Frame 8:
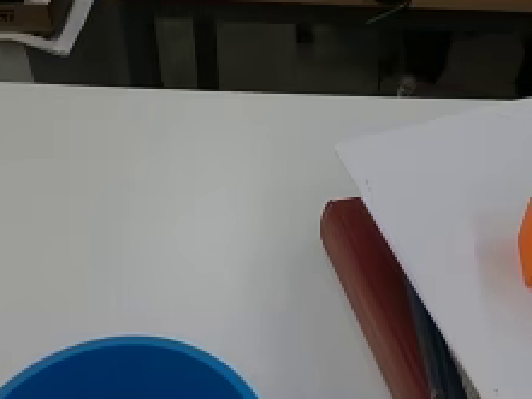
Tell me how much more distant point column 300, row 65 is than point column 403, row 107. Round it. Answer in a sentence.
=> It's 1.6 metres farther away.
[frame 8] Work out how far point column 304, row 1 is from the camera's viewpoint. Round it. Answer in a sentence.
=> It's about 1.3 metres away.
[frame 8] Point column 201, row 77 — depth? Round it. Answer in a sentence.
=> It's roughly 2.0 metres from the lens.
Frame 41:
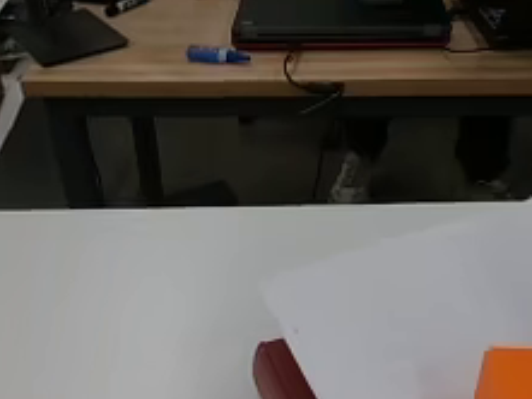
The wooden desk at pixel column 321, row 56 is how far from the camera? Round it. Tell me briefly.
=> 1.3 metres from the camera.
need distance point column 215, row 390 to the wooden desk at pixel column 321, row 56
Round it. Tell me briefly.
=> Best guess: 0.8 metres.
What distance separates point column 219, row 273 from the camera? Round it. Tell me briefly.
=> Looks like 0.6 metres.
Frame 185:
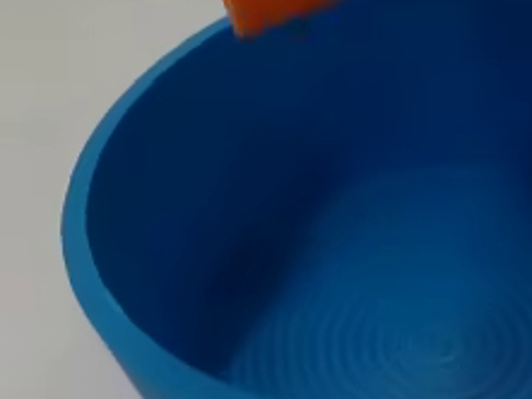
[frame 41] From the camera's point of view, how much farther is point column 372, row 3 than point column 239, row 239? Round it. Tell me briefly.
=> About 0.7 metres.
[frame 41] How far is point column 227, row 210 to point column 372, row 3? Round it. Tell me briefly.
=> roughly 0.8 metres
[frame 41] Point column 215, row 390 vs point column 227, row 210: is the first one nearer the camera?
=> yes
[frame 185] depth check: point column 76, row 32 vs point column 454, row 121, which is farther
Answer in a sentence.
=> My answer is point column 76, row 32.
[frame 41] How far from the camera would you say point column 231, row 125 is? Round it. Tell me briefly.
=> Approximately 2.4 metres.
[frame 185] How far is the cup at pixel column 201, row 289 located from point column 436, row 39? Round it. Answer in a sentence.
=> The distance is about 0.1 metres.
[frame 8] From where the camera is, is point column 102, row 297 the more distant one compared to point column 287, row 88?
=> no
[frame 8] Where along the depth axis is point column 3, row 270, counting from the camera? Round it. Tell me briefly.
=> Around 0.6 metres.
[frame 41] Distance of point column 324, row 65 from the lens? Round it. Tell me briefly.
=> Approximately 1.2 metres.
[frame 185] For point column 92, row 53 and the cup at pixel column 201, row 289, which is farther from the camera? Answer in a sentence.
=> It would be point column 92, row 53.
